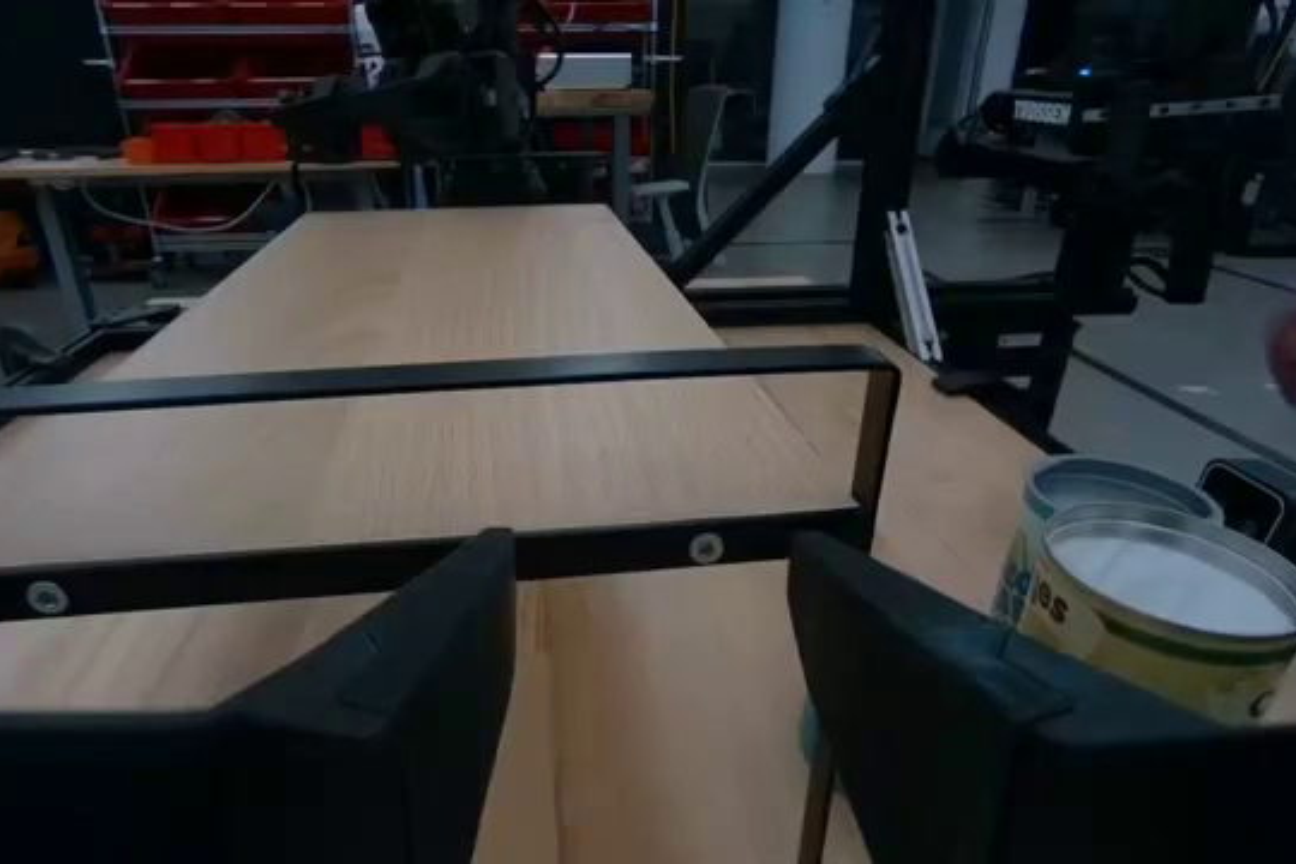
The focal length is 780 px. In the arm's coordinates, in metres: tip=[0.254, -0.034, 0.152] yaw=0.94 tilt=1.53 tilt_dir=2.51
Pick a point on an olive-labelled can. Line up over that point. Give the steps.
Olive-labelled can: at (1172, 601)
Where the gripper would land: (664, 691)
Offset right in the picture ~ 0.156 m
Offset up in the picture ~ 0.094 m
Picture right, in the arm's axes = (cos(yaw), sin(yaw)) = (cos(0.94), sin(0.94)) = (0.590, 0.808)
Picture up, in the arm's axes = (-sin(yaw), cos(yaw)) = (-0.808, 0.590)
Move = offset right * picture right + offset up * picture up = 0.156 * (0.590, 0.808) + 0.094 * (-0.808, 0.590) = (0.016, 0.182) m
Goal = tip + move = (0.254, -0.034) + (0.016, 0.182) = (0.270, 0.148) m
Length of the move = sqrt(0.016**2 + 0.182**2) = 0.183 m
Already lined up (within 0.02 m)? 0.183 >= 0.02, so no
